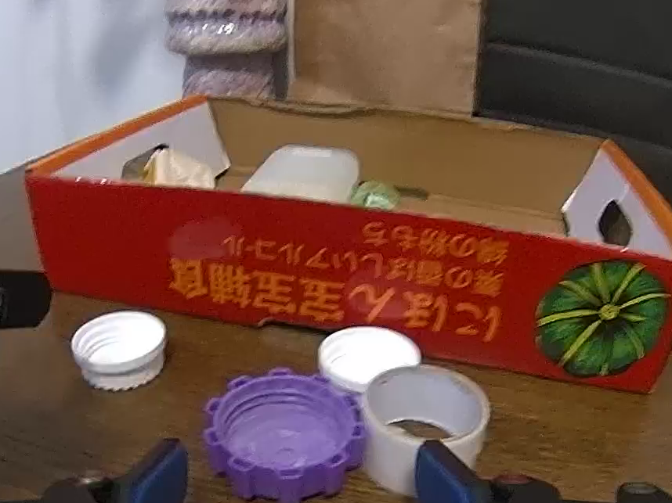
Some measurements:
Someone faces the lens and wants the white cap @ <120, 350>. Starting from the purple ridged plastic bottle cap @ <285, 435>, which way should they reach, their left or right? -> right
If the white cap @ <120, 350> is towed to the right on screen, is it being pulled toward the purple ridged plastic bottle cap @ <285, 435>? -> yes
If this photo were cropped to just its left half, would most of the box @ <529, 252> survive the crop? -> no
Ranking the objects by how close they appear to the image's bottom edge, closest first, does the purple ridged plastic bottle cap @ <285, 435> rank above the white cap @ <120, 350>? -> yes
